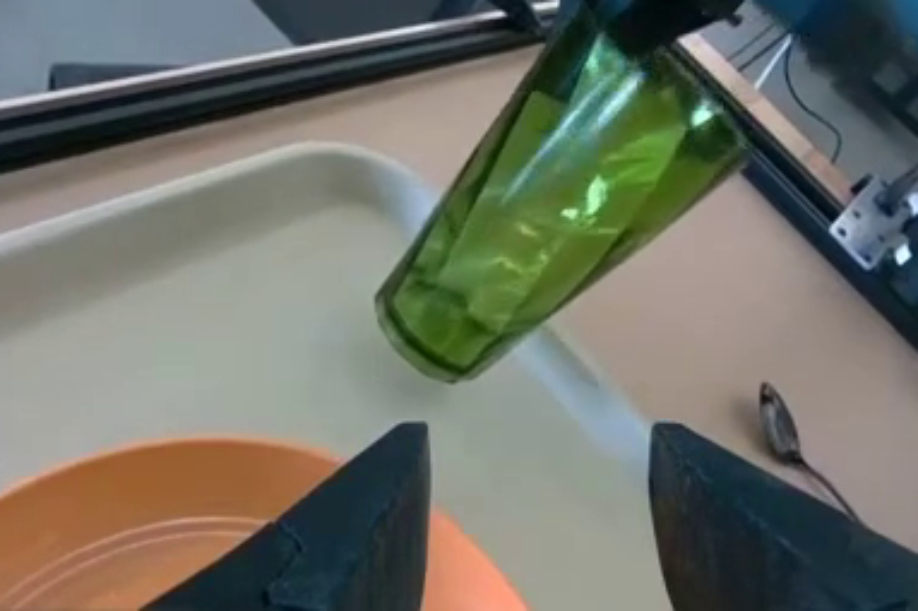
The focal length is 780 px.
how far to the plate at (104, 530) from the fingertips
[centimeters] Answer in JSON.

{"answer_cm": 22}

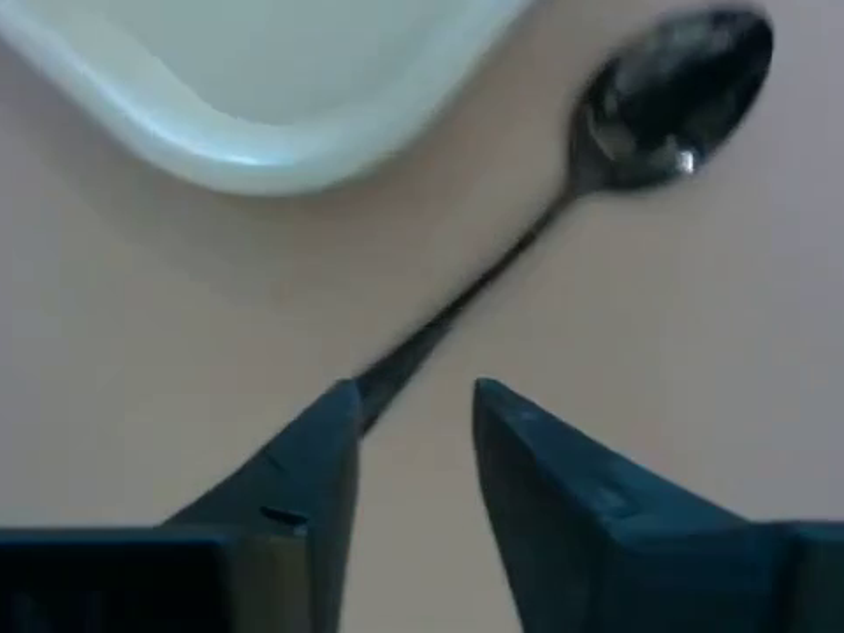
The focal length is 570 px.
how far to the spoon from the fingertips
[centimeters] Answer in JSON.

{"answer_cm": 11}

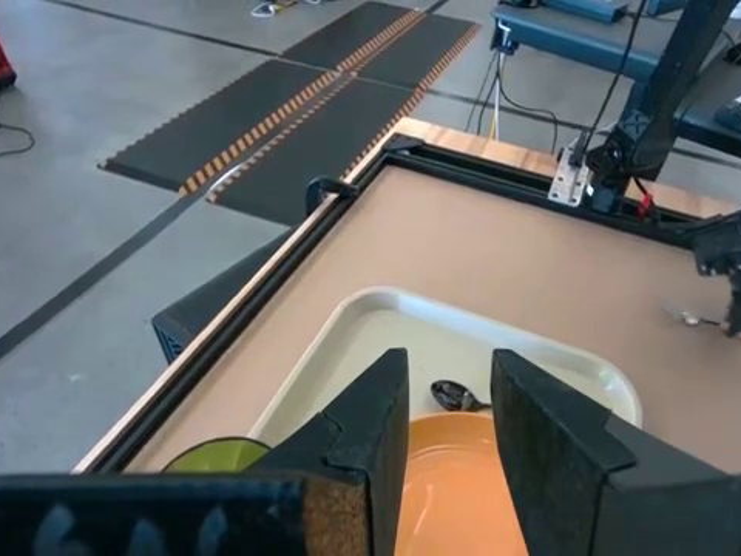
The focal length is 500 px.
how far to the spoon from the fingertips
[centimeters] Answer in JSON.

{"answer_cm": 44}

